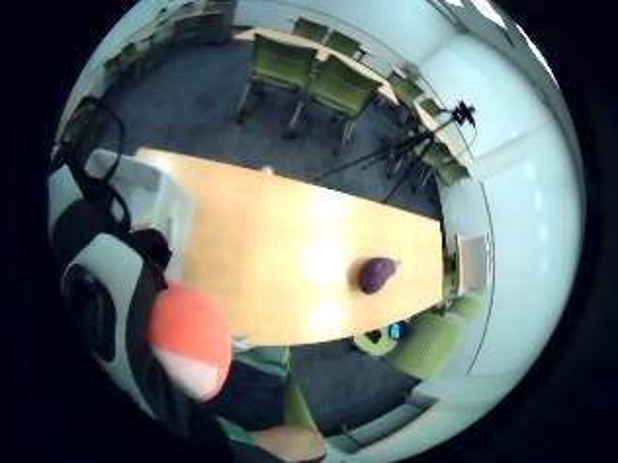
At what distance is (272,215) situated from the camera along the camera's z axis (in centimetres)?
34.9

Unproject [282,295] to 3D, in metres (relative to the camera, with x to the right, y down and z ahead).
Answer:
(-0.062, 0.152, 0.329)

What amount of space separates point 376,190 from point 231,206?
1.464 m

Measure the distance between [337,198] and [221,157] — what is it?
106.7cm

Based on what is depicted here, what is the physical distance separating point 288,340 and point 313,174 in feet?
3.857

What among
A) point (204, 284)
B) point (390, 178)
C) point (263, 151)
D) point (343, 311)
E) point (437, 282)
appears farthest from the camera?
point (390, 178)

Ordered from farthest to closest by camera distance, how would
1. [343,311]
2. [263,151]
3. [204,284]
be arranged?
[263,151] → [343,311] → [204,284]

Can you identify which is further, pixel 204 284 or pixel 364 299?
pixel 364 299

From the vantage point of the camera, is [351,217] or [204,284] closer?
[204,284]

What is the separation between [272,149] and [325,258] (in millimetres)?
1126

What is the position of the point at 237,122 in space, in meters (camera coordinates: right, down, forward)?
(-0.673, -1.005, 1.067)

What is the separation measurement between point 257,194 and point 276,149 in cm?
101.7

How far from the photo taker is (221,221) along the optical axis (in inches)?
11.90

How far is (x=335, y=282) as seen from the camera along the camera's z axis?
385 mm

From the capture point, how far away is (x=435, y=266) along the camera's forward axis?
608 mm

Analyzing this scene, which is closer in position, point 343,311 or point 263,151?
point 343,311

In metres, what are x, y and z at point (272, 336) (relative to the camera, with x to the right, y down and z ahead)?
(-0.087, 0.253, 0.303)

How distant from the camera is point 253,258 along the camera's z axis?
0.318m

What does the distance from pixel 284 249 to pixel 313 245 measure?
0.252 ft

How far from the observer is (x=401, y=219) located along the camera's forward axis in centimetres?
53.2

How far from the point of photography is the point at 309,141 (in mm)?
1268

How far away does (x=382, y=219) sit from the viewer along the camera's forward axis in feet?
1.600

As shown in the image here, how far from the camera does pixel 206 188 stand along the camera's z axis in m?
0.296
